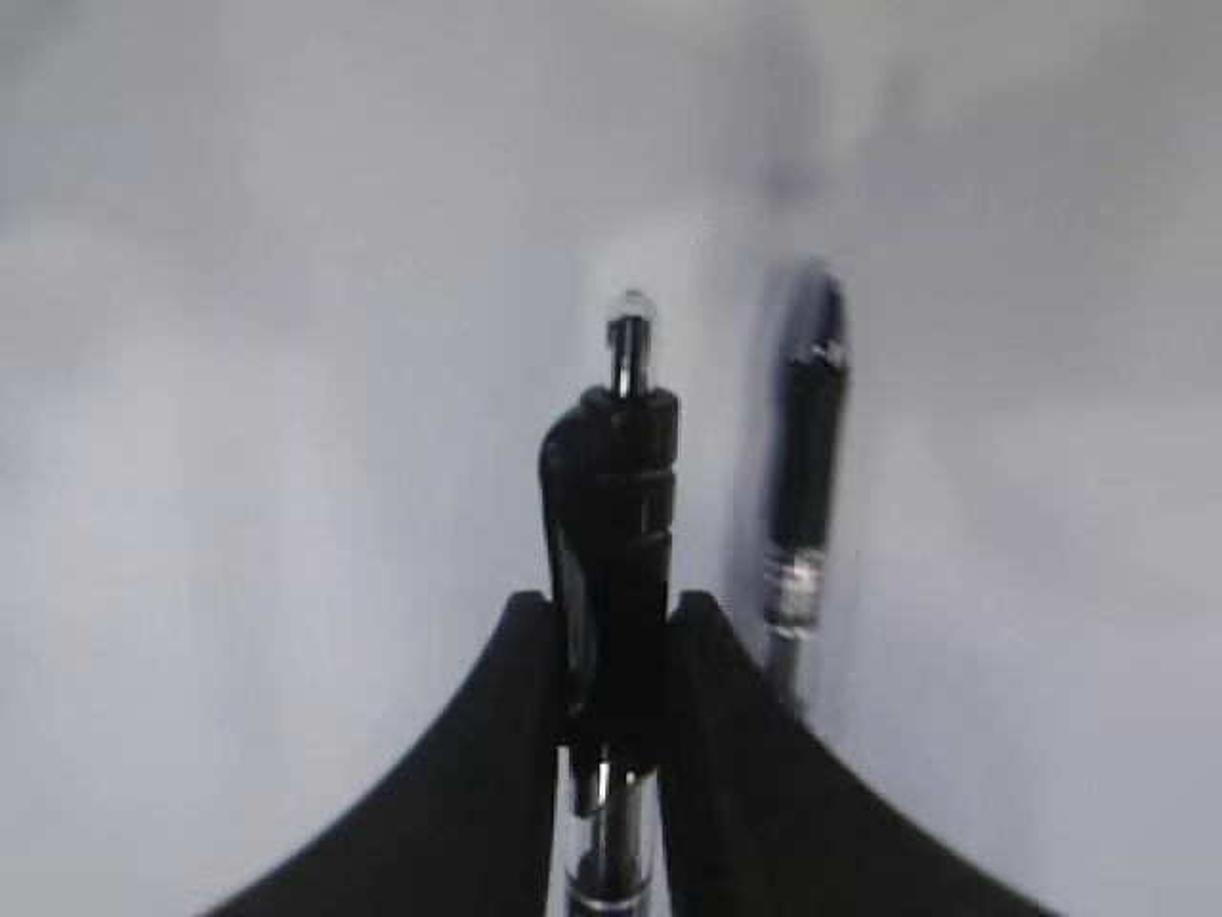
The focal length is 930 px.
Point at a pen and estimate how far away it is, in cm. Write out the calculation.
Position in the image: (816, 348)
Edges: (777, 487), (832, 493)
Apparent span = √((832 − 777)² + (493 − 487)²) = 55 px
Real span ≈ 1.1 cm
Distance from the camera = focal length × real span / apparent span = 930 × 1.1 / 55 = 18.6 cm
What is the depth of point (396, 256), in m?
0.177
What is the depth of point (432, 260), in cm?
17.8
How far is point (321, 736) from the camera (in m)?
0.204
